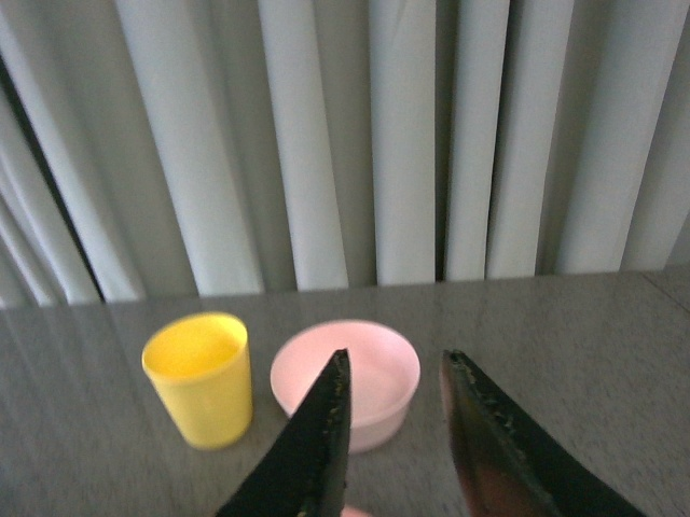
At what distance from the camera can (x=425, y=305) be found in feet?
1.702

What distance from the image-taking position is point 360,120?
47.8 cm

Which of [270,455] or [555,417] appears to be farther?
[555,417]

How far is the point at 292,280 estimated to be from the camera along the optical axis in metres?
0.586

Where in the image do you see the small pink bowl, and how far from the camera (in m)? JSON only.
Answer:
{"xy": [380, 379], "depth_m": 0.395}

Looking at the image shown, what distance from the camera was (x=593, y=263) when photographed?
558 mm

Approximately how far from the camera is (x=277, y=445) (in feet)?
0.223

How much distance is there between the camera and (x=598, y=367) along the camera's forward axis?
15.96 inches

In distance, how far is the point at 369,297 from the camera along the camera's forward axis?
0.543 m

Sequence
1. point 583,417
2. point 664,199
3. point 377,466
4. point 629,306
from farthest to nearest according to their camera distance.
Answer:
point 664,199 → point 629,306 → point 583,417 → point 377,466

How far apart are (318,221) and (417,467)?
0.293 metres

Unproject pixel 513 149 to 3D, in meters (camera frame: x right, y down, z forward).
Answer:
(0.186, -0.127, 0.474)

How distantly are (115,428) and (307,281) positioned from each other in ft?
0.892

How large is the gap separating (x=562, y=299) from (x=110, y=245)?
1.790 ft

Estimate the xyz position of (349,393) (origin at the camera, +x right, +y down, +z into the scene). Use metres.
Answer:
(0.001, 0.026, 0.084)

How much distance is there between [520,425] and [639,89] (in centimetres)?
50.7

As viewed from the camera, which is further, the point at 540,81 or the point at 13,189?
the point at 13,189

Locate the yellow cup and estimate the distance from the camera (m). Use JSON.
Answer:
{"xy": [199, 376], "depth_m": 0.298}

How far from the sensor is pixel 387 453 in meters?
0.333
